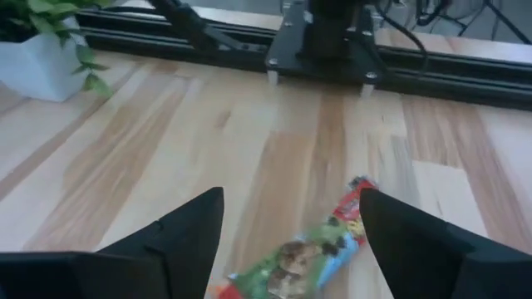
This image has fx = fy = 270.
**Question:** Along the approach axis only, how far from the fingertips to the reddish multicoloured granola bar at (303, 257) (millimetres)?
**Answer:** 27

**Question:** Which way should you move, and how far in each direction, so you point directly at the reddish multicoloured granola bar at (303, 257) (millimetres)?
**Answer:** right by 11, down by 55

